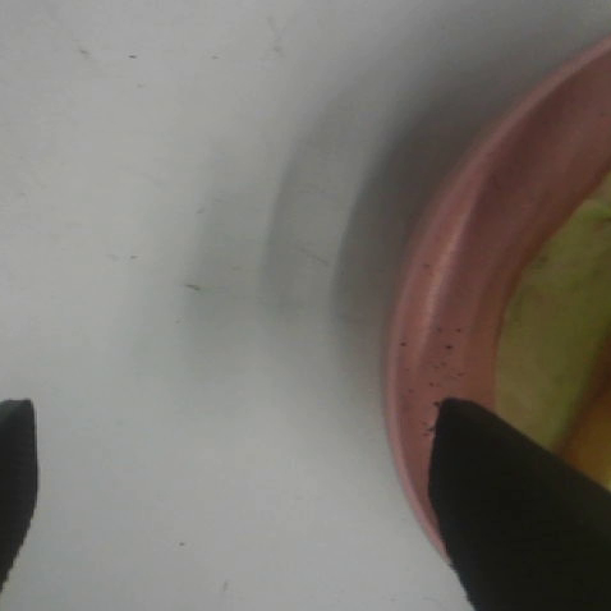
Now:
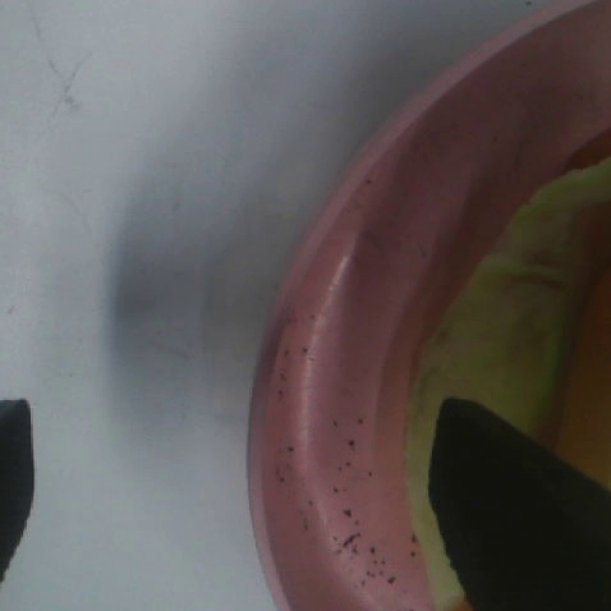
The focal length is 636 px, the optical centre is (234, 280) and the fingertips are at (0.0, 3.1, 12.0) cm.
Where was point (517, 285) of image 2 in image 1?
[606, 225]
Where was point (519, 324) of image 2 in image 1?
[605, 254]
